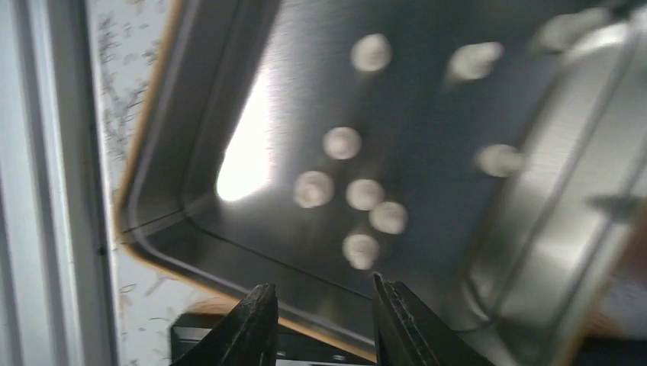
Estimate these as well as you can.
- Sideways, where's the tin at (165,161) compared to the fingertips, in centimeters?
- Maybe 7.6 cm left.
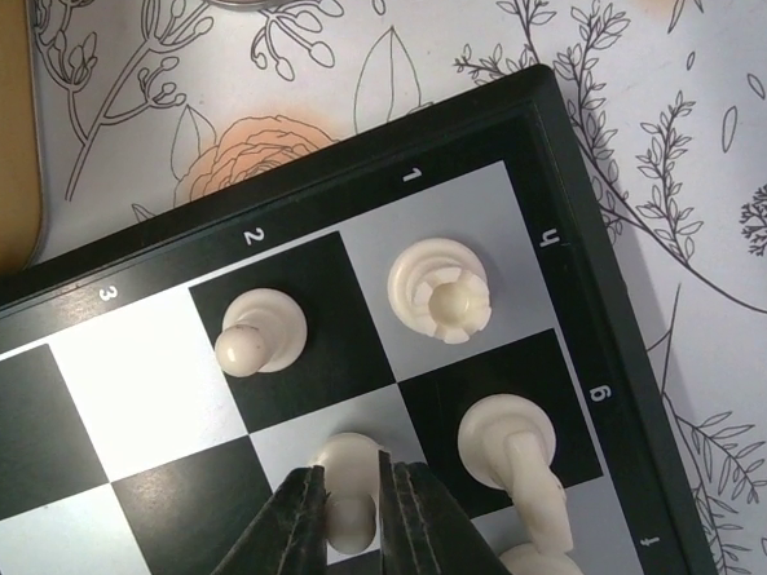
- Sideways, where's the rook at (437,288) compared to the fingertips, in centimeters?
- Maybe 1.0 cm right.
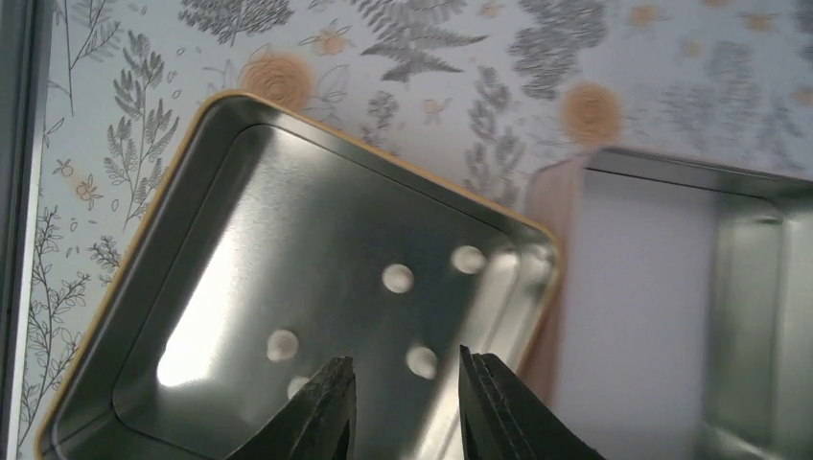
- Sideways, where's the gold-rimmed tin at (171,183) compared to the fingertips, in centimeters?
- Maybe 10.7 cm left.
